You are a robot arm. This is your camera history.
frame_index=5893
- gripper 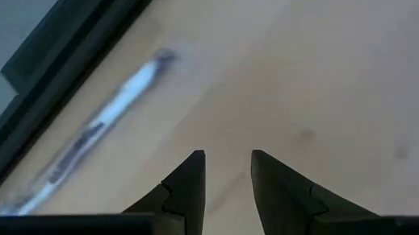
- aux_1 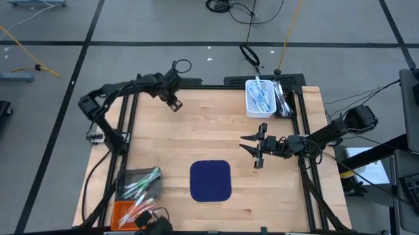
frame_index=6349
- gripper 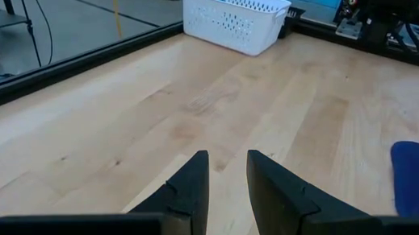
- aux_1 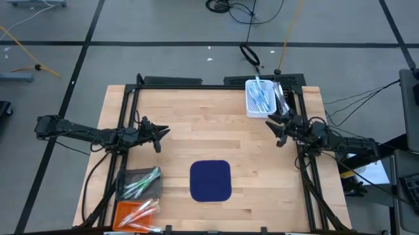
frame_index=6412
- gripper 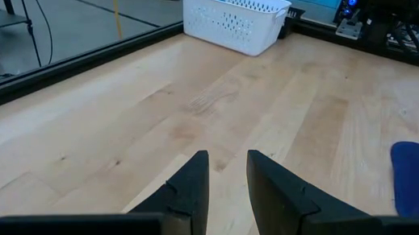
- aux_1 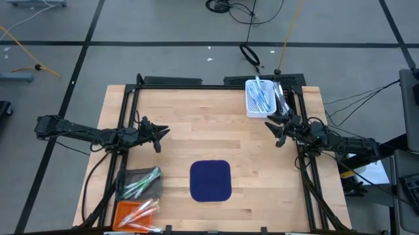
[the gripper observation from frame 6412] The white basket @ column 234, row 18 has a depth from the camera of 46.9 cm.
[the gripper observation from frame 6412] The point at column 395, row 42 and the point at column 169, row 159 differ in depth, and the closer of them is the point at column 169, row 159.
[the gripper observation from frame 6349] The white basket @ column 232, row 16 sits 46.9 cm from the camera.
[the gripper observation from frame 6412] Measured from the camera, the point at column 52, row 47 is 218.0 cm away.
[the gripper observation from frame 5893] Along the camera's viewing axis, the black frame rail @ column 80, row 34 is 15.8 cm out.
